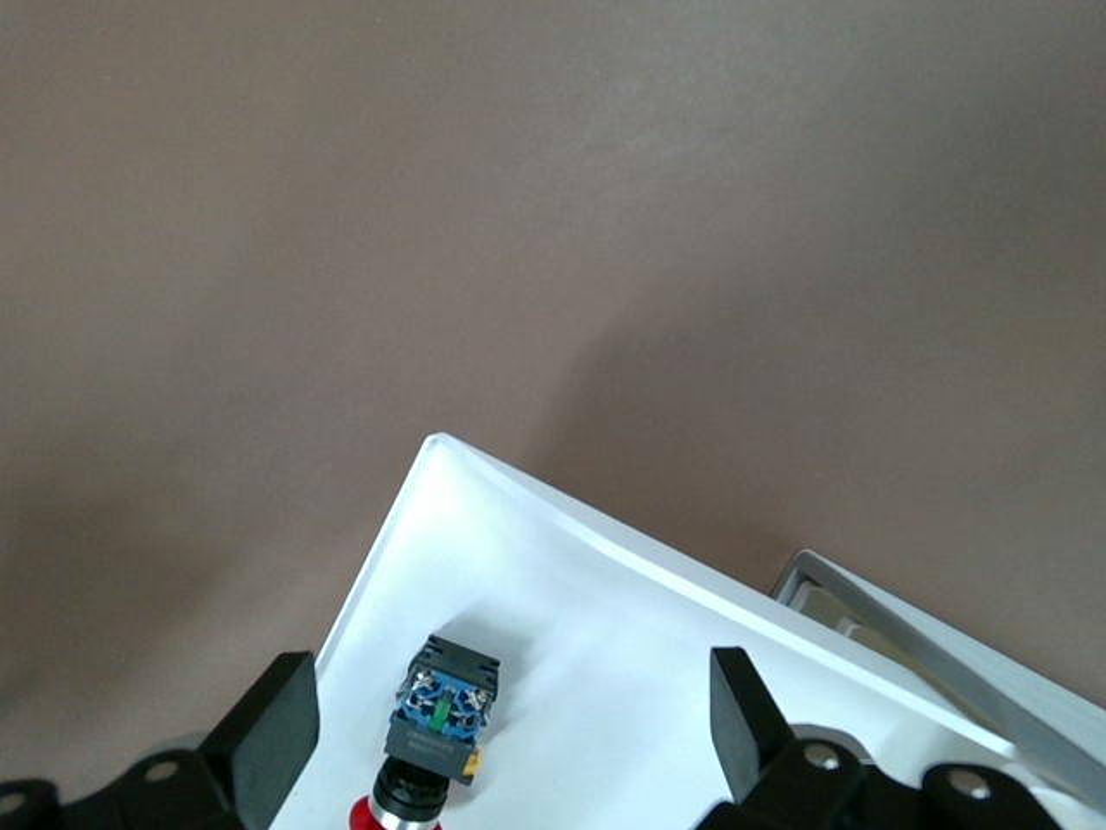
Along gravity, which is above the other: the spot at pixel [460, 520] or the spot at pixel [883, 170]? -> The spot at pixel [460, 520].
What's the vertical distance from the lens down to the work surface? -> 404 mm.
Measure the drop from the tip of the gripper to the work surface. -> 247 mm.
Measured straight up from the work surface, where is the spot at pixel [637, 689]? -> 133 mm.
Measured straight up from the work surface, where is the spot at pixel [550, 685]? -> 130 mm.
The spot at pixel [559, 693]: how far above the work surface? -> 130 mm.
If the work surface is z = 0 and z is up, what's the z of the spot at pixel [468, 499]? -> 136 mm.
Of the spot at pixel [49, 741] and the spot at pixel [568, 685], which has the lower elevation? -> The spot at pixel [49, 741].
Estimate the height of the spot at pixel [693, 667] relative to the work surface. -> 136 mm.
